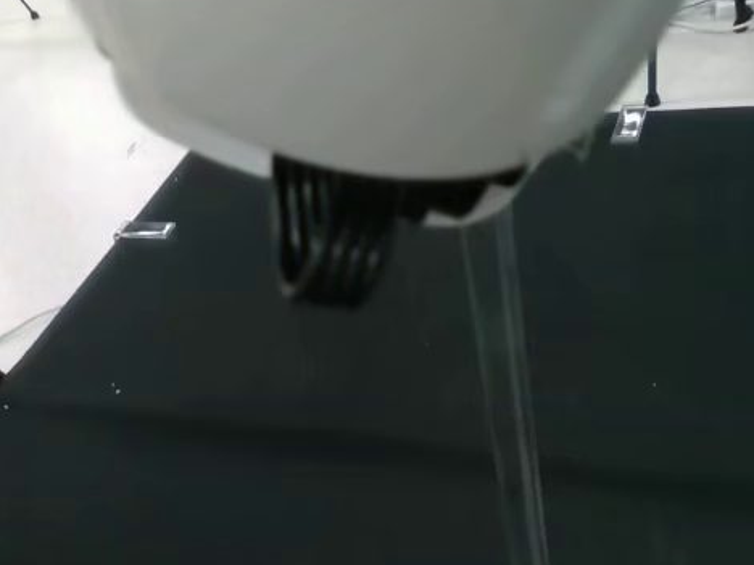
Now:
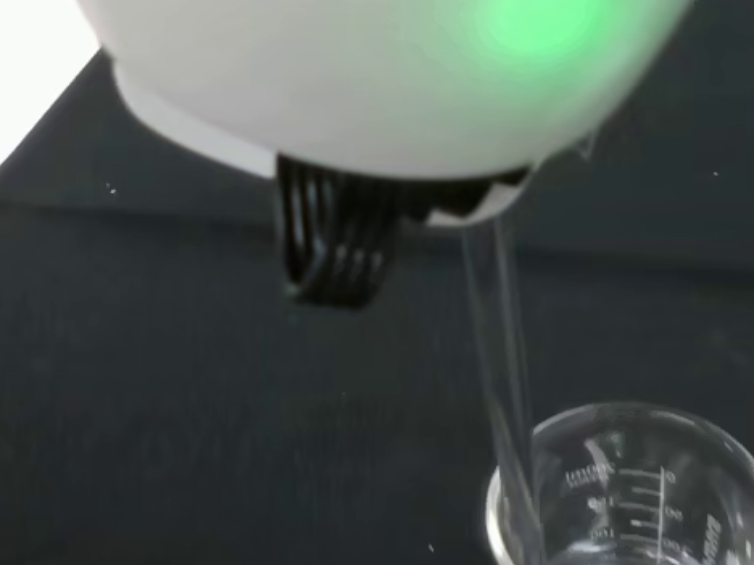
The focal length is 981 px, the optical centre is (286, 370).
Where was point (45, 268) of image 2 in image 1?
[56, 466]
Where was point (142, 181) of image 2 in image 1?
[144, 381]
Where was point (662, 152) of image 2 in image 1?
[605, 361]
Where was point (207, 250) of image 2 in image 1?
[203, 449]
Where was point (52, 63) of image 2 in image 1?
[53, 220]
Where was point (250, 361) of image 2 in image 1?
[244, 558]
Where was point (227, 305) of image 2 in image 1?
[223, 503]
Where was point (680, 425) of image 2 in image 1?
out of view
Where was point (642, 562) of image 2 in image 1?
out of view
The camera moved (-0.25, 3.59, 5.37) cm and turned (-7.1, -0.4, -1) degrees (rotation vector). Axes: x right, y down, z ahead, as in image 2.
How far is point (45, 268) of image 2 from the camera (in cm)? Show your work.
Match in image 1: (56, 466)
Lens distortion: small
Without the rotation = (56, 466) rotated by (7.1, 0.4, 1) degrees = (64, 340)
Shift in y = 340 - 268 = 72 px
Pixels from centre = 340 - 370 = -30 px
Depth = (focal length × move down - pixels from centre × move ahead) / shift = (981 × 3.59 - (-30) × 5.37) / 72 = (3521.79 - (-161.1)) / 72 = 3682.89 / 72 = 51.2 cm
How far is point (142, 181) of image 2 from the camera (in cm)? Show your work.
Match in image 1: (144, 381)
Lens distortion: small
Without the rotation = (144, 381) rotated by (7.1, 0.4, 1) degrees = (151, 257)
Shift in y = 257 - 181 = 76 px
Pixels from centre = 257 - 370 = -113 px
Depth = (focal length × move down - pixels from centre × move ahead) / shift = (981 × 3.59 - (-113) × 5.37) / 76 = (3521.79 - (-606.81)) / 76 = 4128.6 / 76 = 54.3 cm
